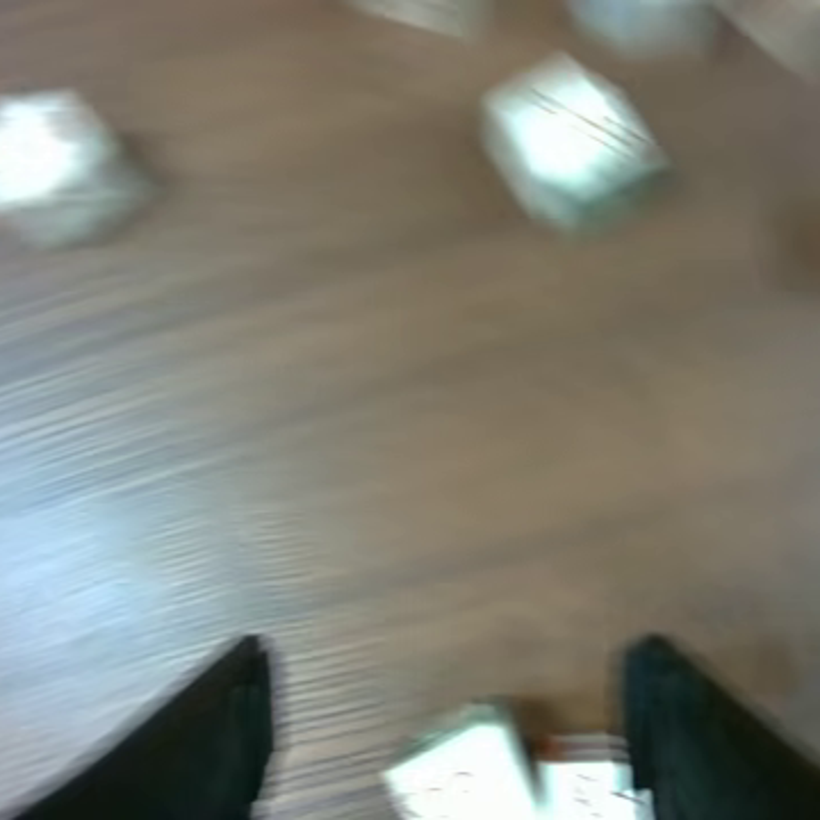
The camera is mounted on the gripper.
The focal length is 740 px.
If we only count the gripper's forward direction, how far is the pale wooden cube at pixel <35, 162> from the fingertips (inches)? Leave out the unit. 6
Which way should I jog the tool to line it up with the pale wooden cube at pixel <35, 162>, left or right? left
